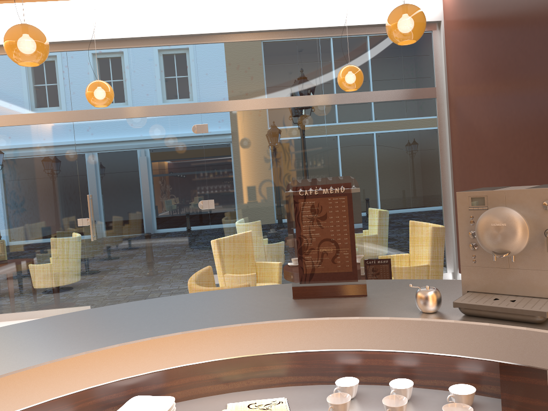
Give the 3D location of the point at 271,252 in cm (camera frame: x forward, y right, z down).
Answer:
(637, -4, 64)

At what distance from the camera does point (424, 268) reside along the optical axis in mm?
4271

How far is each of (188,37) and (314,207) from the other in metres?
5.18

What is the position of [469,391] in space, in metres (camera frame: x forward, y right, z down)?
(1.40, 0.58, 0.55)

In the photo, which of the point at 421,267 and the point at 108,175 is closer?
the point at 421,267

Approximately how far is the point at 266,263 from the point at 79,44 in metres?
3.73

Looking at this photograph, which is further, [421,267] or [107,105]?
[107,105]

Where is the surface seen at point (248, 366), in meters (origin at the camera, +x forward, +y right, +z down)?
(1.59, -0.09, 0.54)

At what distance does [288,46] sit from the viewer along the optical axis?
6273mm

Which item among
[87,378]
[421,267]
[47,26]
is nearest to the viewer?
[87,378]

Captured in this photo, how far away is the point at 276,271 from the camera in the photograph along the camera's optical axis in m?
5.01

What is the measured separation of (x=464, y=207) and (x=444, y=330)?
36 centimetres

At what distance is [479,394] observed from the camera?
144cm

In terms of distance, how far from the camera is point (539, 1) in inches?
169

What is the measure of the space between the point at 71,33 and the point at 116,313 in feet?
17.7

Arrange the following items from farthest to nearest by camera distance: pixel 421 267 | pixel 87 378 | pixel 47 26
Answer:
pixel 47 26, pixel 421 267, pixel 87 378

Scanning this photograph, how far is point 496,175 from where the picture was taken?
5329 millimetres

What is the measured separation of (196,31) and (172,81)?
707 millimetres

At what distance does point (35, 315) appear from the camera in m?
6.16

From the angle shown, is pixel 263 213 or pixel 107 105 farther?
pixel 263 213

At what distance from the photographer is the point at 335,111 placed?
20.9ft

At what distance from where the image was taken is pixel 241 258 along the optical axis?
5.11 metres

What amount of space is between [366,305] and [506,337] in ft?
1.38
